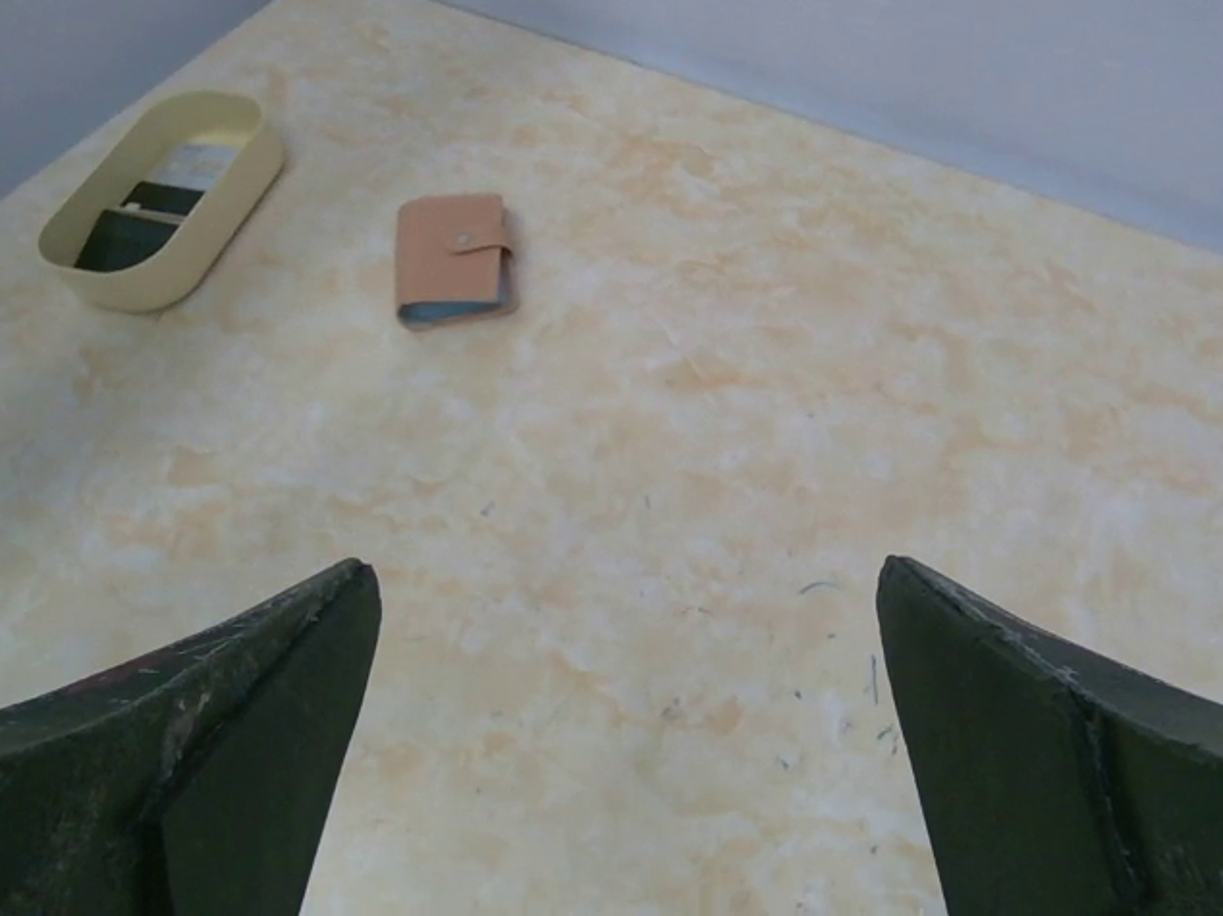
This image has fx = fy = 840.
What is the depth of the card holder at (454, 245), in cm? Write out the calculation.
Actual size: about 7.5 cm
Edges: (397, 265), (512, 256)
Size in the image = sqrt((512 - 397)^2 + (265 - 256)^2) = 115 px
Distance from the camera = focal length * actual size / size in the image = 840 * 7.5 / 115 = 54.8 cm
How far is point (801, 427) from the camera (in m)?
0.490
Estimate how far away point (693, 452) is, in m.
0.486
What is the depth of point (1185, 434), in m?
0.474
